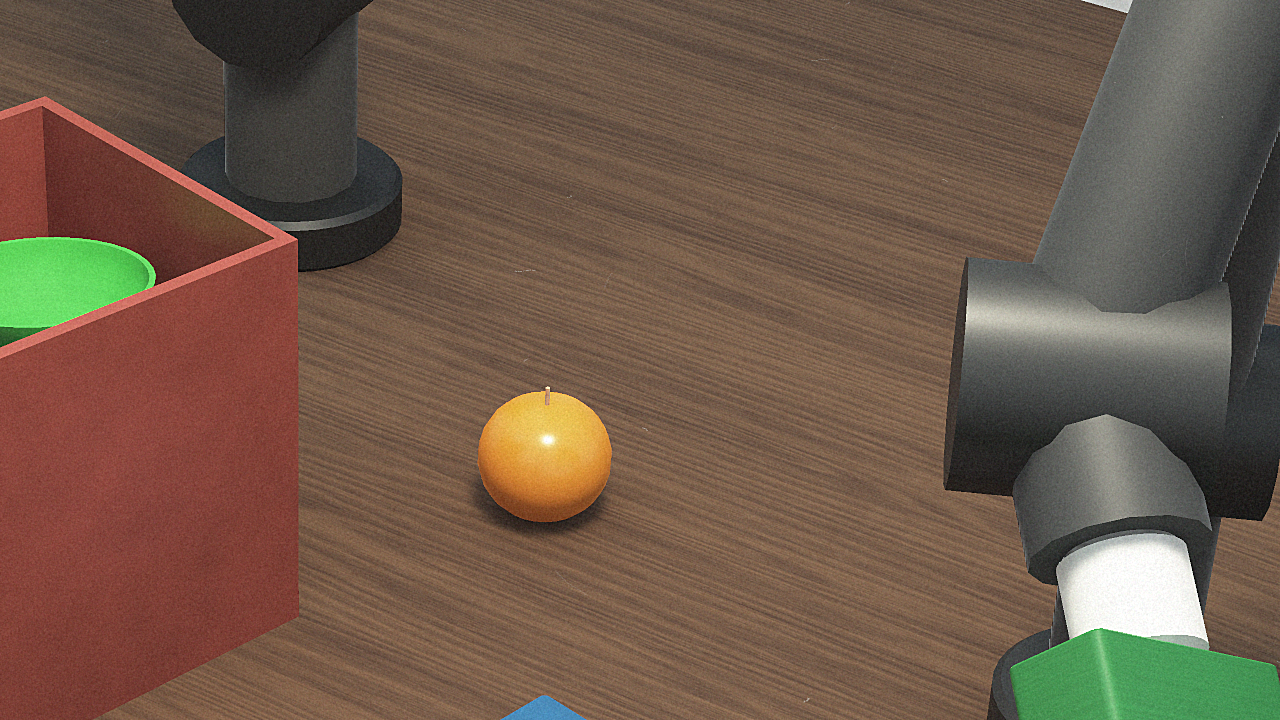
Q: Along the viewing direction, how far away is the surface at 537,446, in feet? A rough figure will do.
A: 5 ft
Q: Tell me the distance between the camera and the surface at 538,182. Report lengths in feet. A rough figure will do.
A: 7 ft
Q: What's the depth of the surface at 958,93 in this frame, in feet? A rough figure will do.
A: 7 ft
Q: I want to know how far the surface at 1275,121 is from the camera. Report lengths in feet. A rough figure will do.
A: 4 ft
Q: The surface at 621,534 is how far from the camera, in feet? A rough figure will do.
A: 5 ft
